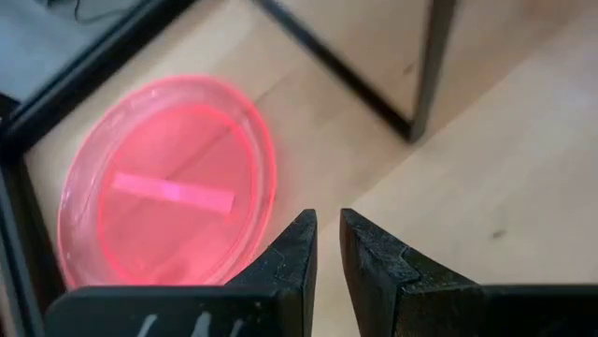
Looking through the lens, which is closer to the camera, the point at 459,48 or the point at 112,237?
the point at 459,48

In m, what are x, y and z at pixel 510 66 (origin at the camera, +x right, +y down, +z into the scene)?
(0.120, -0.060, 0.171)

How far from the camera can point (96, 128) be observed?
24.7cm

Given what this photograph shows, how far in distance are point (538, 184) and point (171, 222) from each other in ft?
0.703

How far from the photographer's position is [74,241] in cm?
22.2

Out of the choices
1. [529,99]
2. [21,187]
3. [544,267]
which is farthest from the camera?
[21,187]

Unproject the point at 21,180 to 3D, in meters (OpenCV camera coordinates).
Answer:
(-0.231, 0.007, 0.246)

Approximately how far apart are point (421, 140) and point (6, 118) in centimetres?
32.5

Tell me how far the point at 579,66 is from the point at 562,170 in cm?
6.0

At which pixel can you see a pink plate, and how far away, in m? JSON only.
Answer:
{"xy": [167, 183], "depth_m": 0.211}

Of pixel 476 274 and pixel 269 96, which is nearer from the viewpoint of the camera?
pixel 476 274

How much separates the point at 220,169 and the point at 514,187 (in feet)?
0.560

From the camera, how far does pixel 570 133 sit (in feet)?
0.503

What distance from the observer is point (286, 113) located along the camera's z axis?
203 millimetres

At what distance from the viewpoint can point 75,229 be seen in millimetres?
224

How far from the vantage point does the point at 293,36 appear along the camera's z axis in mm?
219

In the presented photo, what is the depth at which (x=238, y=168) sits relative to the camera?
19.9cm

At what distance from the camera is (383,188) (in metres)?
0.172
